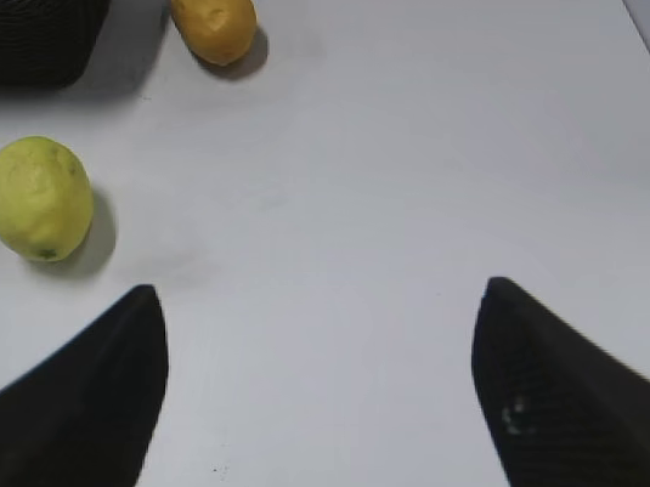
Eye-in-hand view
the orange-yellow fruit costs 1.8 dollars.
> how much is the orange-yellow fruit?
it costs 1.8 dollars.
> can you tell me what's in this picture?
a yellow-green fruit and an orange-yellow one sit on a pale table, with part of a black object in the top left corner and dark gripper fingers at the bottom.
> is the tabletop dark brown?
no, it's a pale whitish grey
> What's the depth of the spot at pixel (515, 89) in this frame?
48.0 cm
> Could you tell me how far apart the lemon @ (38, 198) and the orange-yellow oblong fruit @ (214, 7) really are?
21.0 cm
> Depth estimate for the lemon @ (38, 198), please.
36.4 cm
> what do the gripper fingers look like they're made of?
they look like black plastic or rubber.
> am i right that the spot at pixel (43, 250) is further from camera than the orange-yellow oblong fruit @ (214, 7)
no
